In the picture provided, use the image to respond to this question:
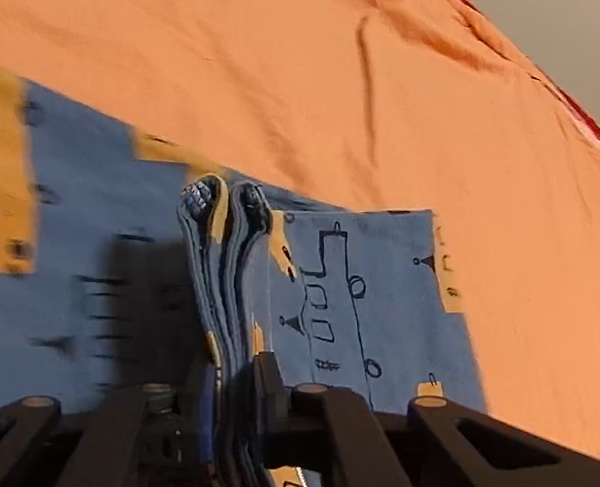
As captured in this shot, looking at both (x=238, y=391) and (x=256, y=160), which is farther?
(x=256, y=160)

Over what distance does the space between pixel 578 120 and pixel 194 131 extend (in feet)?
2.658

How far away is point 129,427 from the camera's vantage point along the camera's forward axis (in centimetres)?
8.5

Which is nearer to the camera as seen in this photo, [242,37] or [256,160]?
[256,160]

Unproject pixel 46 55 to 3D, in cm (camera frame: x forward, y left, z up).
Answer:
(23.4, 12.3, 9.3)

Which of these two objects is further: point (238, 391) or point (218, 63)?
point (218, 63)

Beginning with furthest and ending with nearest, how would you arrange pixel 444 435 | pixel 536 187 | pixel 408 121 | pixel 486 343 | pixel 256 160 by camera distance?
pixel 536 187
pixel 408 121
pixel 486 343
pixel 256 160
pixel 444 435

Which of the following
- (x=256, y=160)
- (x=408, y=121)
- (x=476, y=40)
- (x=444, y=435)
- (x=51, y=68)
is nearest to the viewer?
(x=444, y=435)

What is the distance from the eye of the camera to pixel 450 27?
2.008 feet

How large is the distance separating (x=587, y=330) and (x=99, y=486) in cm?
49.0

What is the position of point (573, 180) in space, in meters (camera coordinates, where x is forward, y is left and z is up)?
(0.644, -0.358, 0.079)

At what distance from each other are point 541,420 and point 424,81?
1.018ft

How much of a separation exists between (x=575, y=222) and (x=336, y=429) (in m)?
0.579

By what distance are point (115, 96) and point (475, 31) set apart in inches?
24.31

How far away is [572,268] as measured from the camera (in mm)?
497

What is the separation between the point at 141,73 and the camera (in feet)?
0.874

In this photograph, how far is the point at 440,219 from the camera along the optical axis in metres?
0.375

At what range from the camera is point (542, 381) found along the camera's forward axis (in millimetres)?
363

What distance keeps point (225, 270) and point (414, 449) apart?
8.2cm

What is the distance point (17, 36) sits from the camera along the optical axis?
0.749 feet

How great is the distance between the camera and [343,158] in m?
0.336

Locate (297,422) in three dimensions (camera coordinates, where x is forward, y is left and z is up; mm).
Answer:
(104, 0, -35)

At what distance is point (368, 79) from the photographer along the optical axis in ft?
1.358
